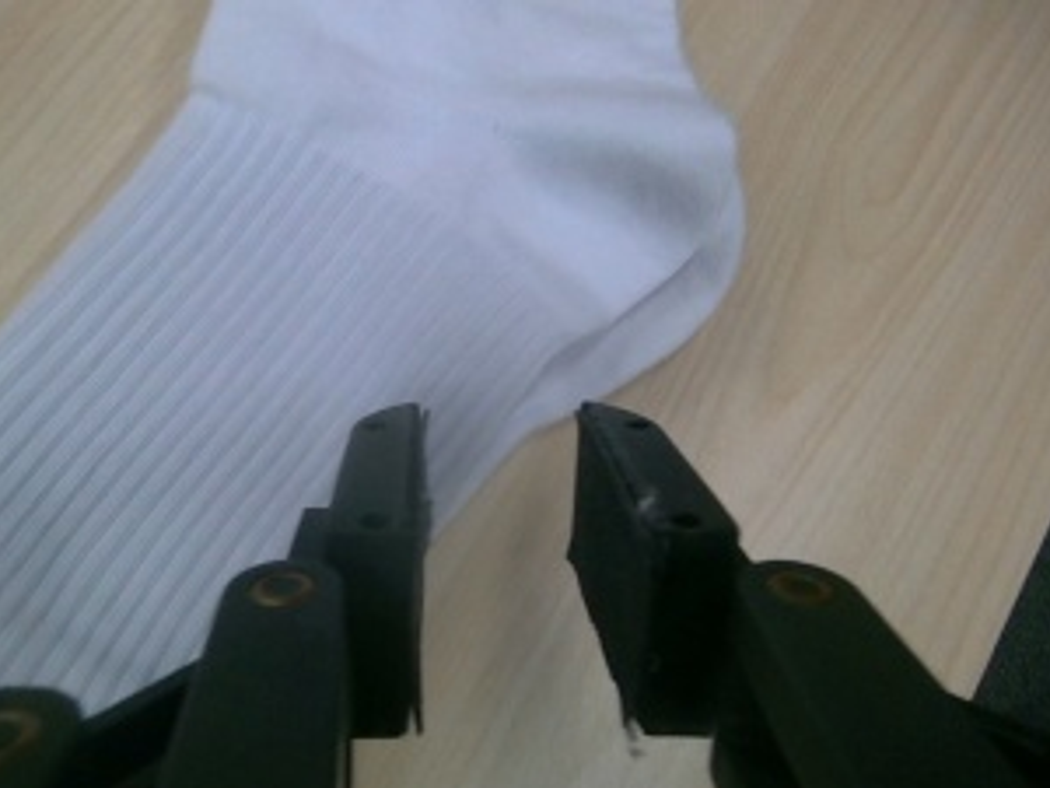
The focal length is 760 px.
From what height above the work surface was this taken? About 13.3 centimetres.
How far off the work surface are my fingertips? About 2.5 centimetres.
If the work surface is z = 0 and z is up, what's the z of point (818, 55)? About 0.0 centimetres.
